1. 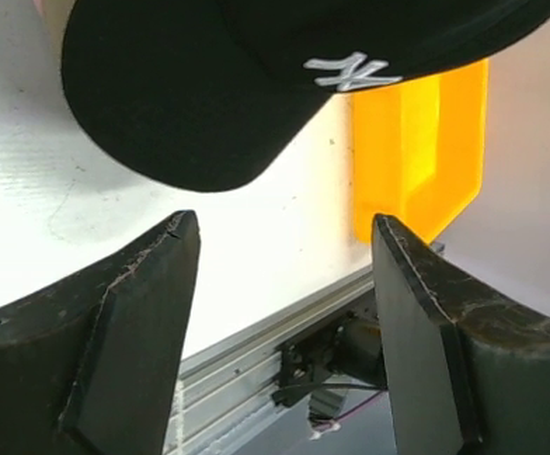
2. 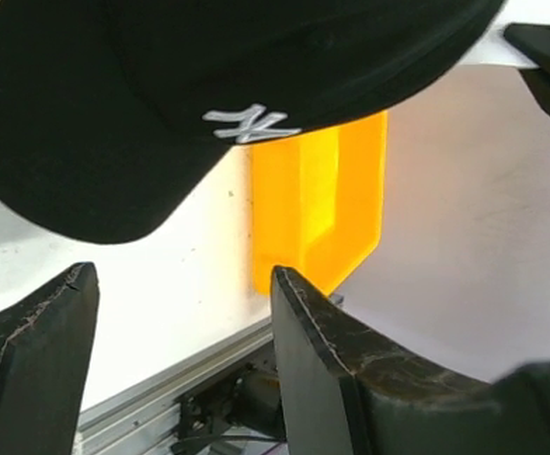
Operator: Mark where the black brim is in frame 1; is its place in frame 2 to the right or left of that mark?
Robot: left
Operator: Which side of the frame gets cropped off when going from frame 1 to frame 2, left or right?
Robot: left
